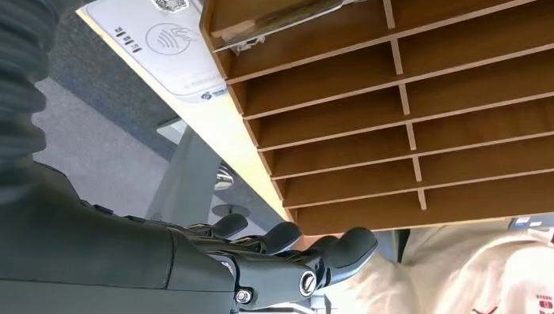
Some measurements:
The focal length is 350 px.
The z-distance from the camera to the surface at (299, 164) is 24.9 centimetres.
The surface at (284, 24) is at a depth of 18.4 centimetres.
A string stretched from the surface at (305, 218) to the surface at (378, 133) would measure 9.1 centimetres.
The surface at (347, 54) and the surface at (299, 164) are 8.1 centimetres apart.
The surface at (284, 24) lies at a distance from the surface at (362, 185) of about 12.5 centimetres.
Measured from the camera, the farther of the surface at (347, 54) and the surface at (291, 198) is the surface at (291, 198).
